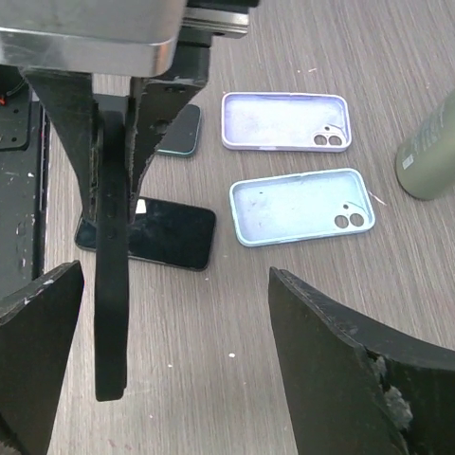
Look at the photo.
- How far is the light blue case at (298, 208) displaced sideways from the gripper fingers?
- Right 13.2 centimetres.
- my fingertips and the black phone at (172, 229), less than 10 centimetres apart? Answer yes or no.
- No.
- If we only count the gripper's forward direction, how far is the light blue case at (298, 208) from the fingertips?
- About 22.7 centimetres.
